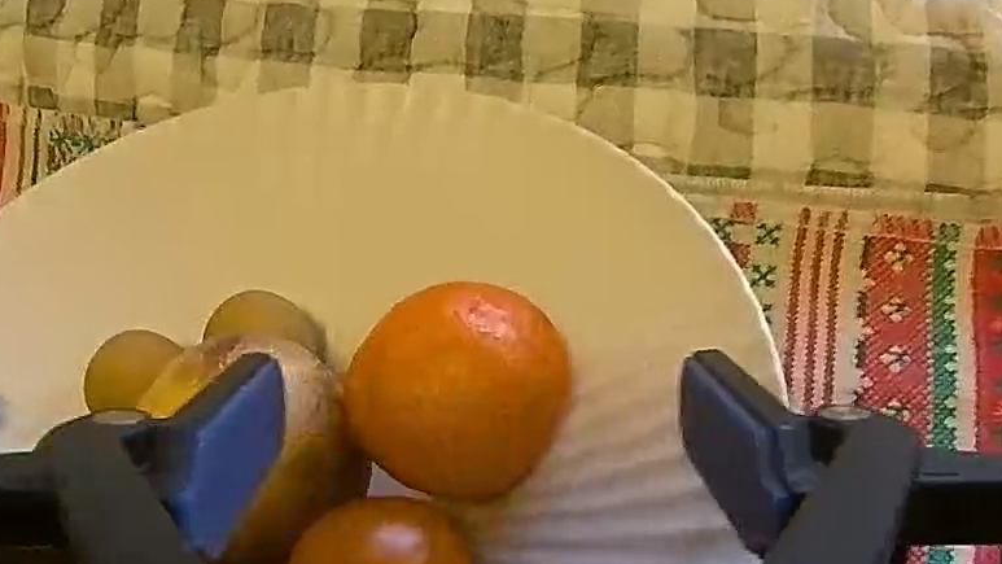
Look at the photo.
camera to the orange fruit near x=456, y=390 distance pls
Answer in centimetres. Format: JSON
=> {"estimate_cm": 17.3}
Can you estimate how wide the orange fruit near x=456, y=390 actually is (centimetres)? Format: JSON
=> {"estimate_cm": 4.1}
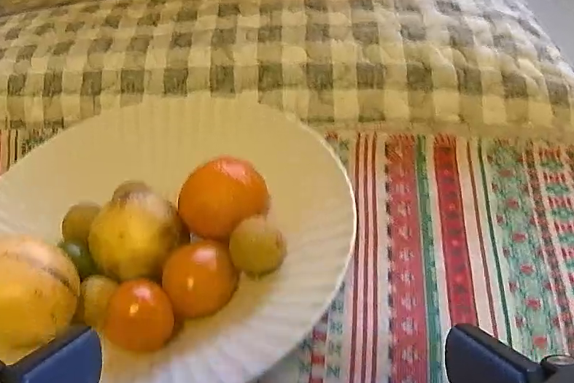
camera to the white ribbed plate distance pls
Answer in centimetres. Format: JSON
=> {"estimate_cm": 32.5}
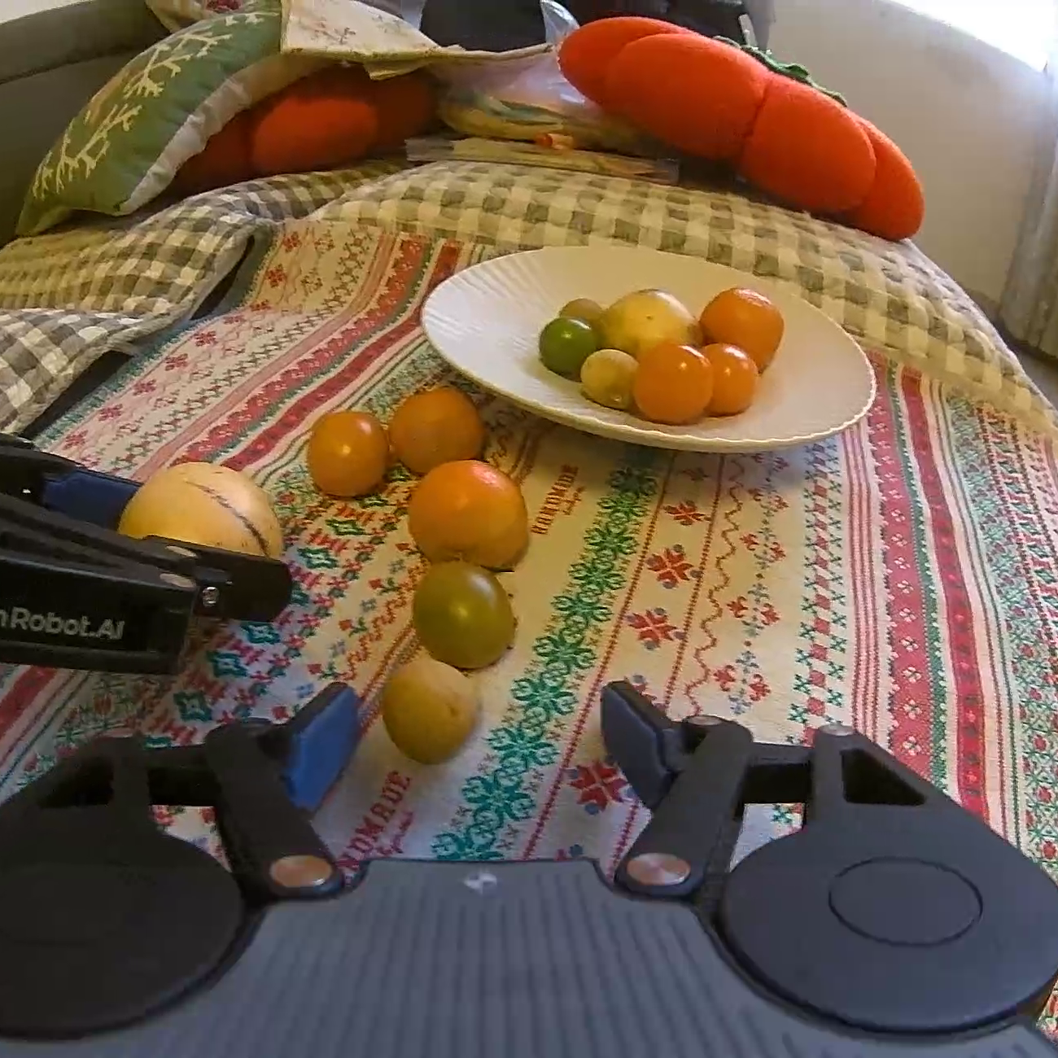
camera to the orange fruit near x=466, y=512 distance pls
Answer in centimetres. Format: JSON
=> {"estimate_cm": 18.9}
